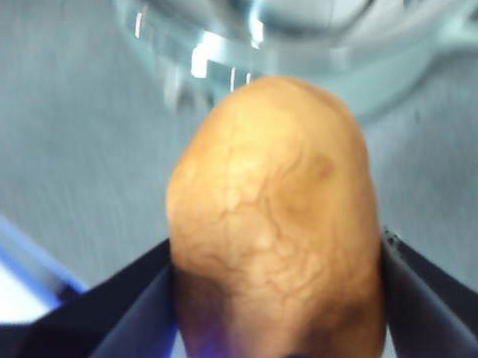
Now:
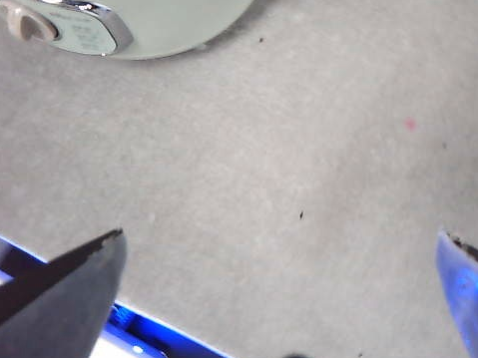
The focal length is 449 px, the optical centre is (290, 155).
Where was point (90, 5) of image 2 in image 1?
hidden
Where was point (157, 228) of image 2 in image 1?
hidden
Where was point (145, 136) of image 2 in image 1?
hidden
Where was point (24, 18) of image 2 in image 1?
[182, 90]
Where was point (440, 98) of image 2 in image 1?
out of view
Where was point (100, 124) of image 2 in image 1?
hidden
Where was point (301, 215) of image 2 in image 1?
hidden
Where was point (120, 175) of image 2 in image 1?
hidden
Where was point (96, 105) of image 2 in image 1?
hidden
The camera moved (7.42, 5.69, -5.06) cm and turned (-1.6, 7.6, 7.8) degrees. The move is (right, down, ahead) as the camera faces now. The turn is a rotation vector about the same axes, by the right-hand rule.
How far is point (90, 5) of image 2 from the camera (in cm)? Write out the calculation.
Match in image 1: hidden, so can't triangulate
Depth by eye ≈ 28.9 cm
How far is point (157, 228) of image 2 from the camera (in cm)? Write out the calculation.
Match in image 1: hidden, so can't triangulate
Depth by eye ≈ 37.8 cm
